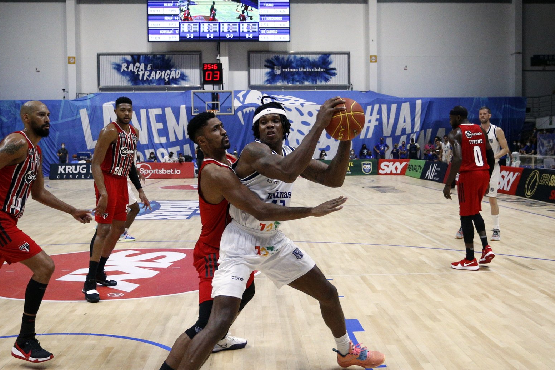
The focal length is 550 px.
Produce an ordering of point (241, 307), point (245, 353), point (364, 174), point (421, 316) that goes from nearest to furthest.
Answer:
point (241, 307)
point (245, 353)
point (421, 316)
point (364, 174)

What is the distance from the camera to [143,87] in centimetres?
2811

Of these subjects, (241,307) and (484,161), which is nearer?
(241,307)

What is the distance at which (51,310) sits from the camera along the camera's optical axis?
5353mm

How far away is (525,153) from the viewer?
22791 millimetres

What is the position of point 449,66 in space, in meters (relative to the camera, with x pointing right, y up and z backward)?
(9.06, 6.22, -28.60)

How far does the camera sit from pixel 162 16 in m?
26.7

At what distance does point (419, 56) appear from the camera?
28427 millimetres

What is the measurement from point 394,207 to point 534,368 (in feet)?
31.8

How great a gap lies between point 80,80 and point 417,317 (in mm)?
26653

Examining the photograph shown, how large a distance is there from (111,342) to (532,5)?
29.9 m

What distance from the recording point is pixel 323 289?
353 centimetres

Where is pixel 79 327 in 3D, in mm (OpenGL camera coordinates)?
(-1705, -1233, -4847)

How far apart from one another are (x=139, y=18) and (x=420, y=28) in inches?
566

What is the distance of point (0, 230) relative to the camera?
389 cm

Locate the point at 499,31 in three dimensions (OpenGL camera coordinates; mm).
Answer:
(11639, 8050, -28457)

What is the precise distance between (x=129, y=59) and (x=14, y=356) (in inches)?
1012

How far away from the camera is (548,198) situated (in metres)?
13.7

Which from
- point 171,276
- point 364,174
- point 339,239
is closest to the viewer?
point 171,276

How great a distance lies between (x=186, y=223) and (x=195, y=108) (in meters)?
15.8

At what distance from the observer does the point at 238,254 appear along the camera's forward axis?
3.28 metres

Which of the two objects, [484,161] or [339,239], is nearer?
[484,161]

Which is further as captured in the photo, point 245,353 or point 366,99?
point 366,99
